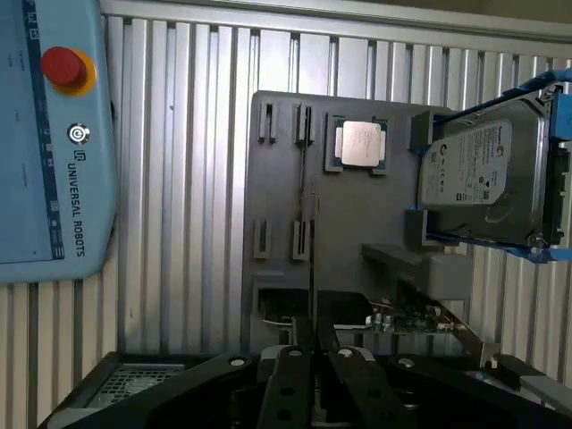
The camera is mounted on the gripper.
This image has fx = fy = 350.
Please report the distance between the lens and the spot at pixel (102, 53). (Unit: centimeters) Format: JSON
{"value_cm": 29.3}
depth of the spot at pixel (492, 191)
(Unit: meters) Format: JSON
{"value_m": 0.254}
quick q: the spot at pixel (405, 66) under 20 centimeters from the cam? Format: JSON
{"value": false}
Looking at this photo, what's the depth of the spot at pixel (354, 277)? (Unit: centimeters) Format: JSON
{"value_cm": 35.8}
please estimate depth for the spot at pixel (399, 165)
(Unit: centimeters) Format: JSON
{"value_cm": 35.8}
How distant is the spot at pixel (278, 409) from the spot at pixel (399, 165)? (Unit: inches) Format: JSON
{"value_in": 12.6}
